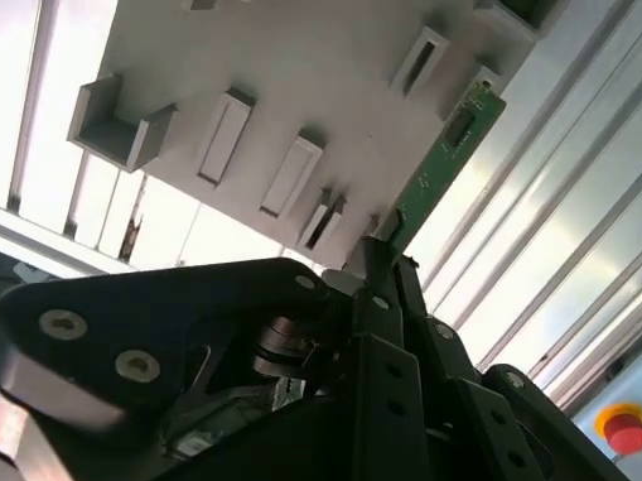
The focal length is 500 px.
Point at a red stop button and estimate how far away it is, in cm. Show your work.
Location: (624, 429)
Endpoints: (617, 414), (636, 452)
Apparent size = √((636 − 617)² + (452 − 414)²) = 42 px
True size ≈ 3.0 cm
Distance = focal length × true size / apparent size = 500 × 3.0 / 42 = 35.7 cm
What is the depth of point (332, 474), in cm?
7.5
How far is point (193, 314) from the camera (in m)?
0.090
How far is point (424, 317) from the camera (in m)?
0.139
